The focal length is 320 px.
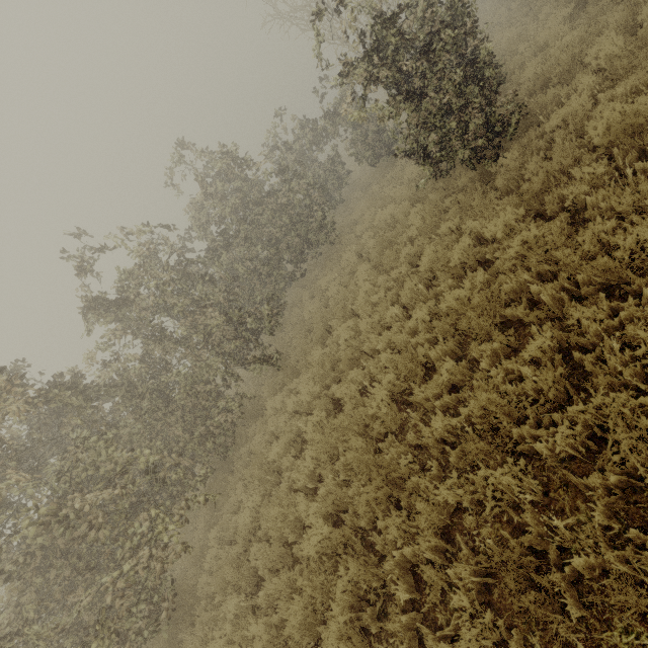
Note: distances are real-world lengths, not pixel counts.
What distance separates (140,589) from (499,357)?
9284 millimetres

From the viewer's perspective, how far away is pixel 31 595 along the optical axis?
232 inches

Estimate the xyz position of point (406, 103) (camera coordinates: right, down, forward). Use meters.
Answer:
(1.77, -4.72, 6.94)

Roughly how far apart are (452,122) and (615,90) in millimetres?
2659

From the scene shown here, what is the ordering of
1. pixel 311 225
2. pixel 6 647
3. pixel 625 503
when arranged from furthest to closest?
pixel 311 225 → pixel 6 647 → pixel 625 503

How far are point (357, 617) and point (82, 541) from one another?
560 centimetres

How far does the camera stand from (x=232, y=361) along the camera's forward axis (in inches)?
410

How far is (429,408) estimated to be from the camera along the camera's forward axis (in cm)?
531

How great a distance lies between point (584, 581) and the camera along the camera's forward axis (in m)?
2.94

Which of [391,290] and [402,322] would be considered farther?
[391,290]

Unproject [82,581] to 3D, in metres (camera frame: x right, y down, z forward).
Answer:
(-5.19, 5.53, 6.96)

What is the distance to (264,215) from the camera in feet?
41.6

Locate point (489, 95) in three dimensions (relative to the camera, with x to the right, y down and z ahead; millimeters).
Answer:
(3593, -4955, 7031)

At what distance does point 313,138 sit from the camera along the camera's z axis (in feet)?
49.6

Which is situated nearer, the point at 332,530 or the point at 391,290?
the point at 332,530

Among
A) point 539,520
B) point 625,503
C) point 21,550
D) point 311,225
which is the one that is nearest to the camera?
point 625,503

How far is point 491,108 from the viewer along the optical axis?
717 centimetres

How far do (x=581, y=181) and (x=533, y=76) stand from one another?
5.12 m

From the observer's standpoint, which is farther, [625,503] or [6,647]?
[6,647]

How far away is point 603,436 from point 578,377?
2.51 feet

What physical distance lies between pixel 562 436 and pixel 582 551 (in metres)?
1.03

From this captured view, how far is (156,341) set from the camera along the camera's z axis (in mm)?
9500

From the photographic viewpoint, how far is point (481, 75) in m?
7.32
